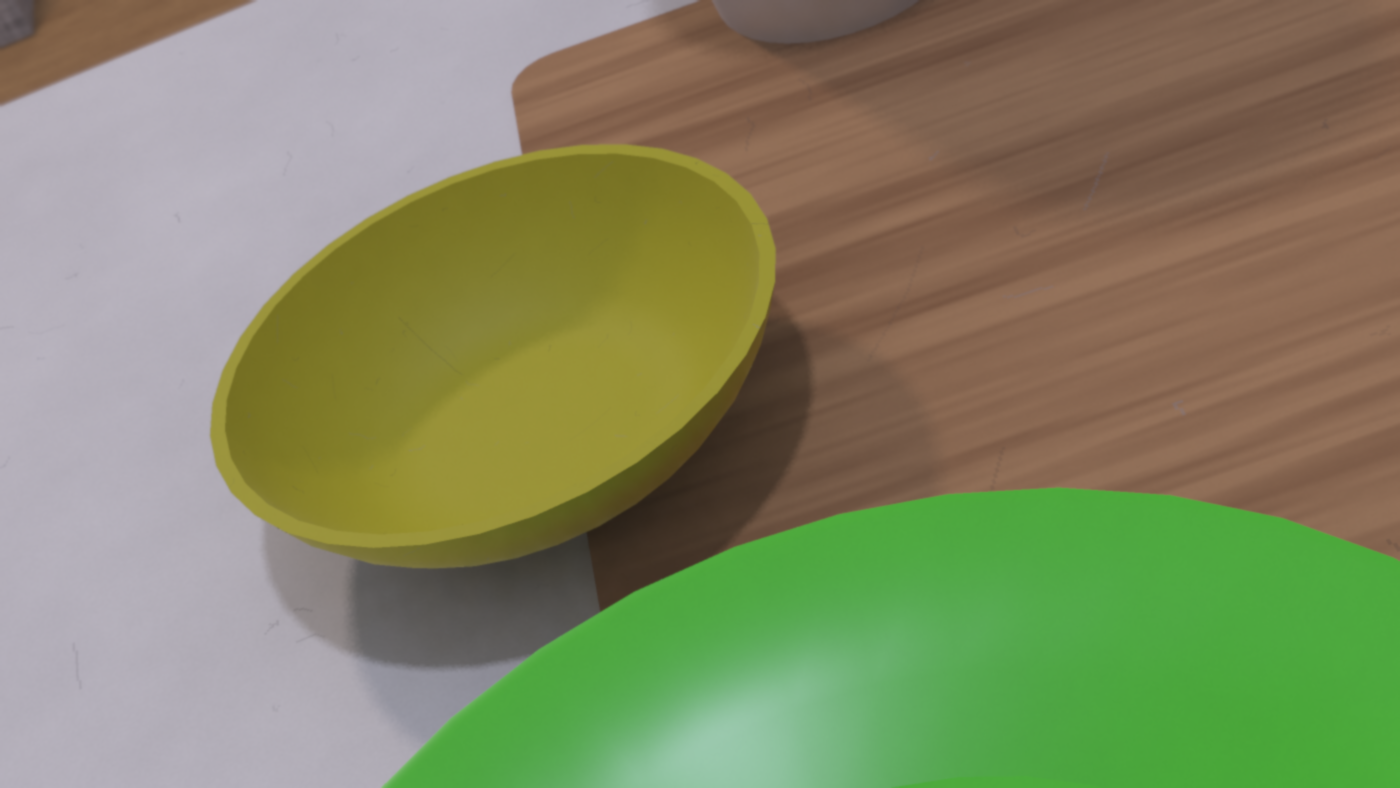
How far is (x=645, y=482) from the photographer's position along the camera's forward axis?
361 millimetres

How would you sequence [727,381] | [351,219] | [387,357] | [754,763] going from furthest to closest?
[351,219]
[387,357]
[727,381]
[754,763]

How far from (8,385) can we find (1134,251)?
253mm

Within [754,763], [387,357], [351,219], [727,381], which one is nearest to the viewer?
[754,763]

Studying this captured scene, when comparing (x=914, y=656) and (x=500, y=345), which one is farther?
(x=500, y=345)

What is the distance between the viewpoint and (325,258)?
427 millimetres

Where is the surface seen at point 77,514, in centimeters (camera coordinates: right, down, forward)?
(-12.8, 2.5, 44.0)

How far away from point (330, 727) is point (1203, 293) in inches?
6.82

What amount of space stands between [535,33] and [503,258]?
0.12 metres

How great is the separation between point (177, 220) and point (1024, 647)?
274 millimetres

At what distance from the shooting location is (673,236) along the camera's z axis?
41.9cm

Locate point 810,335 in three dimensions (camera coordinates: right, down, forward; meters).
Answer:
(0.021, -0.011, 0.410)

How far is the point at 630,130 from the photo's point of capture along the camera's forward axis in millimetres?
484

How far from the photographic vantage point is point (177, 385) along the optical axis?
0.46 metres

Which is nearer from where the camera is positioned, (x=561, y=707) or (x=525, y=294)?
(x=561, y=707)

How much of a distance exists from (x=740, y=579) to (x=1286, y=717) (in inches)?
3.44

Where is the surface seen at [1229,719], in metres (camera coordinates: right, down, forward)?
(0.075, 0.046, 0.303)

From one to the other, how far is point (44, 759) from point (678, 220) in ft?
0.51

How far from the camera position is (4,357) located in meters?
0.49

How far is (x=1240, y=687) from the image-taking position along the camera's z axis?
304mm

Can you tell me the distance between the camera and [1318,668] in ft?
0.98

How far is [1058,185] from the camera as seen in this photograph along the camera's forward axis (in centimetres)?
42.2
